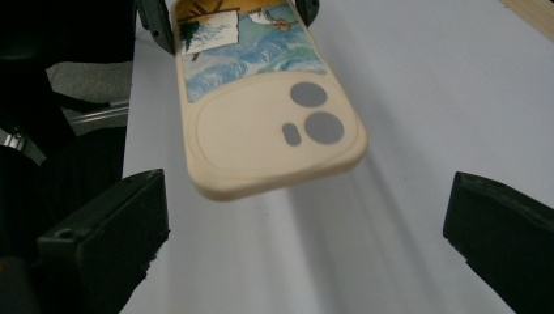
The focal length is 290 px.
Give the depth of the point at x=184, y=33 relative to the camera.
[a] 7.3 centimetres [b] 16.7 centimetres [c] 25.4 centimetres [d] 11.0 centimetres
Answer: [b] 16.7 centimetres
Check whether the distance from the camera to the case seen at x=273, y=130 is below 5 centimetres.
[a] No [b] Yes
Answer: [a] No
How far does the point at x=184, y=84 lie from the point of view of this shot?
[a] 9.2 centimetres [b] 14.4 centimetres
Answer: [b] 14.4 centimetres
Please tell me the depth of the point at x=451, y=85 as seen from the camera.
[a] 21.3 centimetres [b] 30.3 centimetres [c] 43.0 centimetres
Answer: [b] 30.3 centimetres
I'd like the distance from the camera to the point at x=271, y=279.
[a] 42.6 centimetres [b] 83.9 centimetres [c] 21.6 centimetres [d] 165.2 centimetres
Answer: [c] 21.6 centimetres
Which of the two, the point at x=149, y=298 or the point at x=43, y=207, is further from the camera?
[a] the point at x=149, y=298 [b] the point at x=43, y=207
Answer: [b] the point at x=43, y=207
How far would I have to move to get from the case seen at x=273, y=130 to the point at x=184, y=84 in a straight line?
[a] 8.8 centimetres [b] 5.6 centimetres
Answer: [b] 5.6 centimetres
